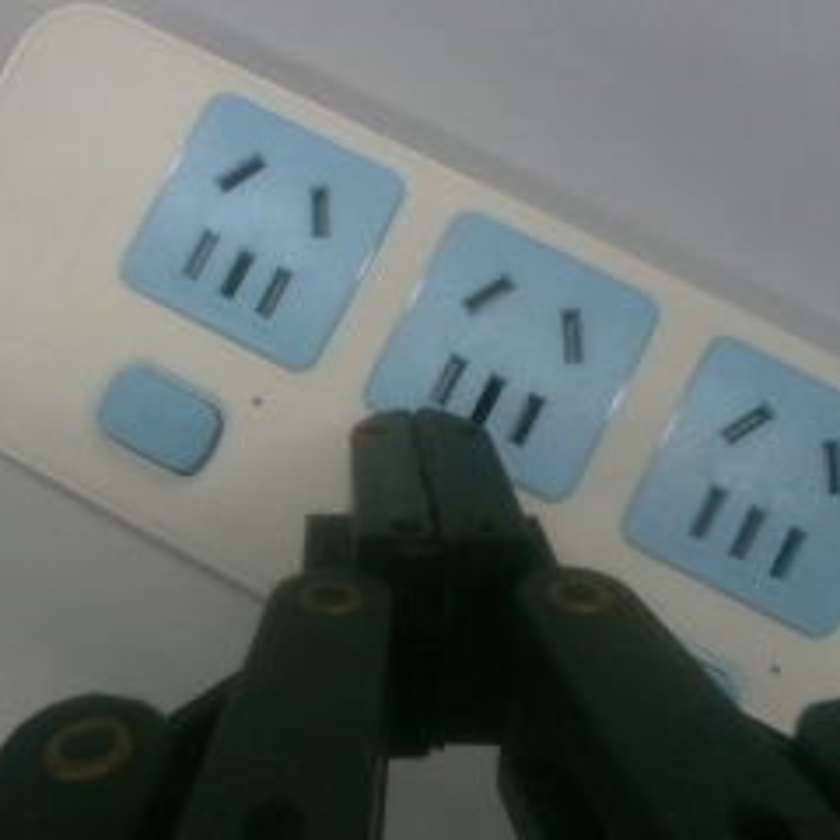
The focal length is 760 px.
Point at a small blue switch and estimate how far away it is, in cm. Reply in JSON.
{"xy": [152, 411], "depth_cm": 11.3}
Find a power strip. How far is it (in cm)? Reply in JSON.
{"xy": [201, 278], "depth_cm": 11.5}
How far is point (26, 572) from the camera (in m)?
0.143
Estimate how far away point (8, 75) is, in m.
0.120
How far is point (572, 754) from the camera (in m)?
0.060
